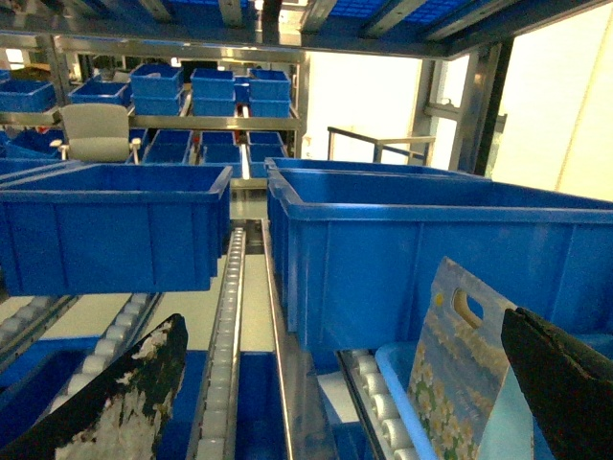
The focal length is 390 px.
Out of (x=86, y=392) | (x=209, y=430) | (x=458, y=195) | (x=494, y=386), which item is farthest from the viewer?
(x=458, y=195)

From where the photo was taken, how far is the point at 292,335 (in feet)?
1.524

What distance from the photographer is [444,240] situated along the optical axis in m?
0.418

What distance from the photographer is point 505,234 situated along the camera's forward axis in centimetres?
43.2

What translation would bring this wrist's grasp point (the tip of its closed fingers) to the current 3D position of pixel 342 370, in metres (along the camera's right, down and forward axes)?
(0.024, 0.142, 0.370)

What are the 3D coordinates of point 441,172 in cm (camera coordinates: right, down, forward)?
(29.1, -14.9, 89.4)

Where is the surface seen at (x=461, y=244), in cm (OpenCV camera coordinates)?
(16.1, 0.9, 42.4)

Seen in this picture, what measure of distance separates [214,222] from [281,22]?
0.527 meters

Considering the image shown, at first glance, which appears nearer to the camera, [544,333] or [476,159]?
[544,333]

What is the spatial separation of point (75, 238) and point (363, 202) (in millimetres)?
490

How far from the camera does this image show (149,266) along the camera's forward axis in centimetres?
61.6

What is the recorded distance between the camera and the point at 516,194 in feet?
2.362

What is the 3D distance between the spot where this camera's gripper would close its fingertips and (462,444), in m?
0.246

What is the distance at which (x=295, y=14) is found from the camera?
859 mm

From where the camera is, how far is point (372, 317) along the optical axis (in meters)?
0.433

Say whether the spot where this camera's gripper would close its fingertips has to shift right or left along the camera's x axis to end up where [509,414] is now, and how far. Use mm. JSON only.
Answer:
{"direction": "right", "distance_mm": 121}

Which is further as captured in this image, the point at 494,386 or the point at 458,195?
the point at 458,195

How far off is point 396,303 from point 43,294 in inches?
21.62

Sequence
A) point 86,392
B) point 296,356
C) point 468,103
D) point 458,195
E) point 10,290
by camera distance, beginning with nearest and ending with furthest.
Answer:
1. point 86,392
2. point 296,356
3. point 10,290
4. point 458,195
5. point 468,103

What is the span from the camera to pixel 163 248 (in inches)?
24.05

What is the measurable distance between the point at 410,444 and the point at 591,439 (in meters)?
0.305

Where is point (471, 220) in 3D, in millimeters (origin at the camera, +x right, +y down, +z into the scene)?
(167, -17, 411)

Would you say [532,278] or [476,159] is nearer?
[532,278]

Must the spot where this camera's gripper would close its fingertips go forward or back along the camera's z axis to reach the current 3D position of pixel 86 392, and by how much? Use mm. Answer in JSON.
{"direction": "back", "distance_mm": 30}

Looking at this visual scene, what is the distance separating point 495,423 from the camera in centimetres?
25.6

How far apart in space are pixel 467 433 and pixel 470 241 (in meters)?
0.212

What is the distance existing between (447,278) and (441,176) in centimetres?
49.9
